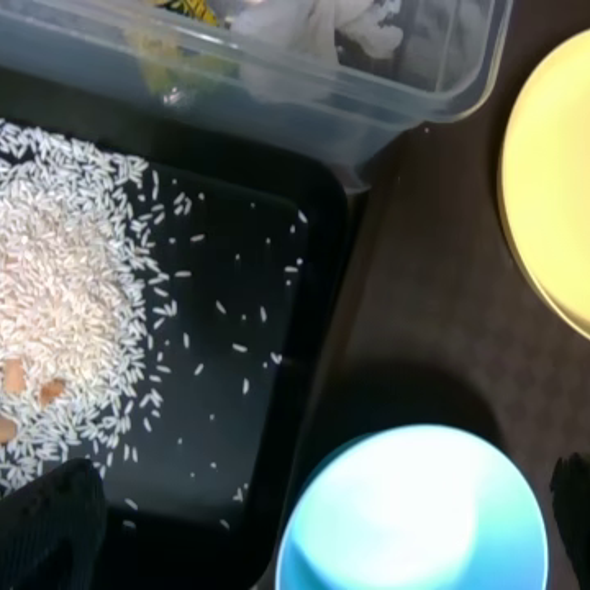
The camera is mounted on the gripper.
black tray visible? yep
